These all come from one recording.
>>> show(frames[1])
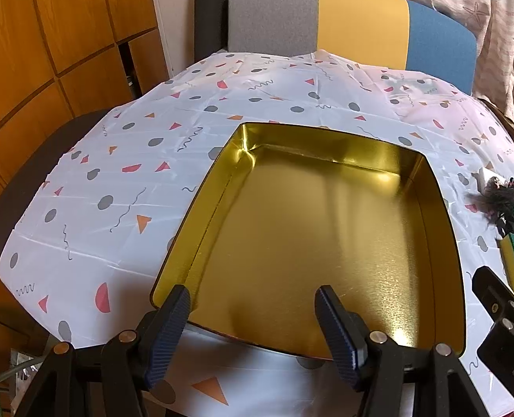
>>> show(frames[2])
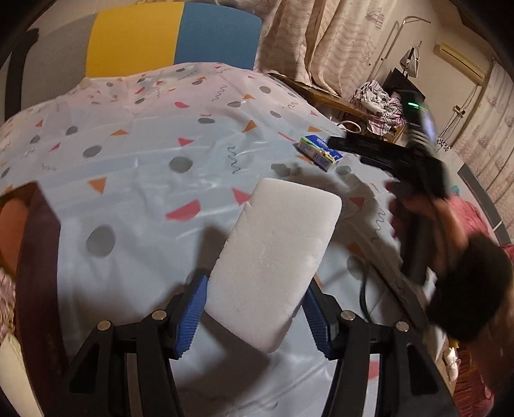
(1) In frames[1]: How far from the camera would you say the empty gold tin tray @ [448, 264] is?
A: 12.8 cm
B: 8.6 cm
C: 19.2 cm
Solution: C
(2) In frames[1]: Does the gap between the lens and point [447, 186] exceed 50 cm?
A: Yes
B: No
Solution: B
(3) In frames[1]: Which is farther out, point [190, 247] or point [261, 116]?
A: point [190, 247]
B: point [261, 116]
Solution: B
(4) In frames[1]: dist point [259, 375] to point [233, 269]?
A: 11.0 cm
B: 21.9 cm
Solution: A
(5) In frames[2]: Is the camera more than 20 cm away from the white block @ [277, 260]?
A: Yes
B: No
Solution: B
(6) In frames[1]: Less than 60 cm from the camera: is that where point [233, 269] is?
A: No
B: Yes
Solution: B
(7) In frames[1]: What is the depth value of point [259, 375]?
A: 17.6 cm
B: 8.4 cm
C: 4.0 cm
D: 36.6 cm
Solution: A
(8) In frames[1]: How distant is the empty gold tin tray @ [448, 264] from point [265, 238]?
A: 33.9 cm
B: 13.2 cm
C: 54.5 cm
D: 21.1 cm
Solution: D
